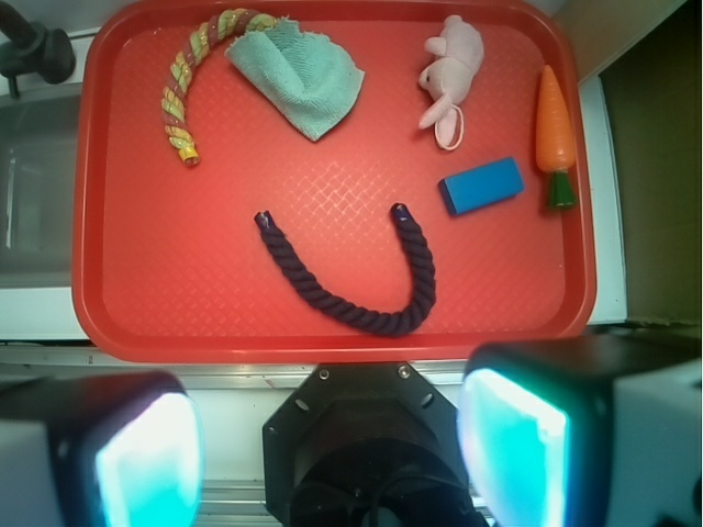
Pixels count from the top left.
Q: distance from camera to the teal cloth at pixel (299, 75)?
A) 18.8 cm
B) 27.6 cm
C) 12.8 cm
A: B) 27.6 cm
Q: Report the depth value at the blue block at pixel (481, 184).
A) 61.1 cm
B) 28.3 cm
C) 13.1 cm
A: B) 28.3 cm
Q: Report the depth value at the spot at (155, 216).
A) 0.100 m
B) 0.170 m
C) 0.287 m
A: C) 0.287 m
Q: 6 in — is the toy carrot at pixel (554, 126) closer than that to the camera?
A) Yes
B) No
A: B) No
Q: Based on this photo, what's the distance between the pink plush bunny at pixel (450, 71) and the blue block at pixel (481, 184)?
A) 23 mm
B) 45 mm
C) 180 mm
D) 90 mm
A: D) 90 mm
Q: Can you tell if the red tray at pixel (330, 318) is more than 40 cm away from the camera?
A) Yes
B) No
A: B) No
